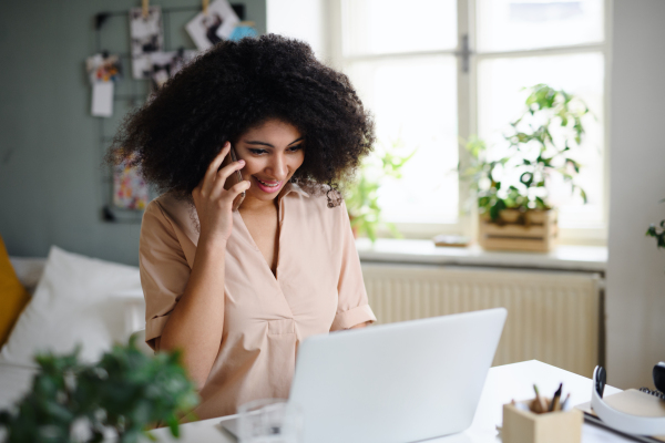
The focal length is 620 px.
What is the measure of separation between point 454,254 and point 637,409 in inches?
58.1

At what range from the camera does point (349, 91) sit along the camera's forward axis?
144 centimetres

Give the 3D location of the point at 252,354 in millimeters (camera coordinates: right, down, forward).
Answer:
(-164, 272, 1266)

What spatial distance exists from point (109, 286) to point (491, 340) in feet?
6.66

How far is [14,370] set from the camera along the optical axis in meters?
2.46

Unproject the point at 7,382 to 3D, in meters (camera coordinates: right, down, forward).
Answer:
(-1.21, 0.60, 2.31)

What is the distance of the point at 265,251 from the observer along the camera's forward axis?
1.39 meters

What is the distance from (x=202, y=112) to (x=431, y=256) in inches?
56.6

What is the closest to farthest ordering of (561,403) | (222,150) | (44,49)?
(561,403) → (222,150) → (44,49)

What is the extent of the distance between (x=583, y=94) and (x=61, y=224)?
7.95 ft

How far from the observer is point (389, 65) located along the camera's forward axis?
113 inches

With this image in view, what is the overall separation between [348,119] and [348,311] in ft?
1.48

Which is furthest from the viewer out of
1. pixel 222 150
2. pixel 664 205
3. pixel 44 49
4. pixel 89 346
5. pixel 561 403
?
pixel 44 49

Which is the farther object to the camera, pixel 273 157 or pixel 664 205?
pixel 664 205

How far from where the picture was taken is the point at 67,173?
9.60 feet

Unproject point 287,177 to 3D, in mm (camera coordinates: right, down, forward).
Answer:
(-99, -97, 1376)

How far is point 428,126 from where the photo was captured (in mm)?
2828

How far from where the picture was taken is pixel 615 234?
2053 millimetres

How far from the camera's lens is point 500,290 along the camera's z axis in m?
2.38

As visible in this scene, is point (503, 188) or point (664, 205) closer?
point (664, 205)

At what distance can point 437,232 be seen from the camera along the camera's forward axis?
2840 mm

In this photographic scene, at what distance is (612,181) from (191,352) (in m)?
1.50
